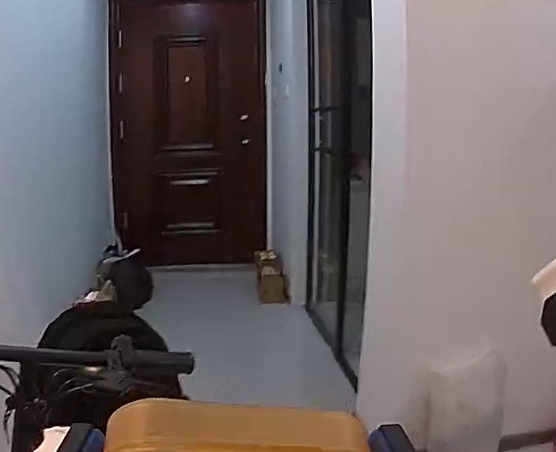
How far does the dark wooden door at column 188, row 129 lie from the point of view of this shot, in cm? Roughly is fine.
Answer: The camera is 392 centimetres from the dark wooden door at column 188, row 129.
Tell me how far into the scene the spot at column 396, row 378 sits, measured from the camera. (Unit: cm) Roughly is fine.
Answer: Its depth is about 159 centimetres.
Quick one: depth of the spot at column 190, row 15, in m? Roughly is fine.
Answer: I'd say 3.77 metres.
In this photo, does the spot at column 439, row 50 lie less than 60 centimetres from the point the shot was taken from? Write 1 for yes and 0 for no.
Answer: 0
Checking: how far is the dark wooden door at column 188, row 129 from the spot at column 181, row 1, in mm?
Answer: approx 1020 millimetres
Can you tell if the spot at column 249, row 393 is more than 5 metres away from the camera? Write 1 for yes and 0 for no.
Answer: 0
